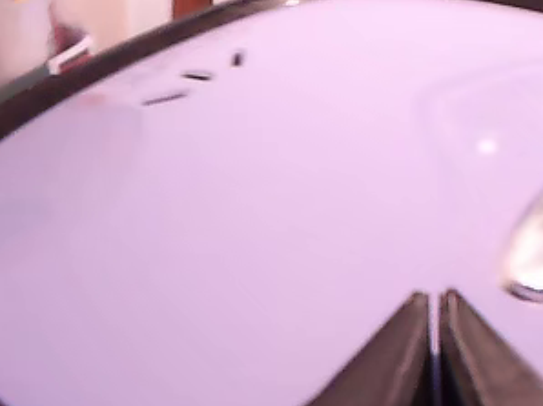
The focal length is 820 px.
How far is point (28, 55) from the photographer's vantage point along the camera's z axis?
569mm

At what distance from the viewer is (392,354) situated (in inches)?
4.27

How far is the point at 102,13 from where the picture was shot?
932 mm

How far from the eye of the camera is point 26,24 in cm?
55.8

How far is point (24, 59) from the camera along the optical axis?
1.862ft

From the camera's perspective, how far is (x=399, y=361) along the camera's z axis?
0.106 metres
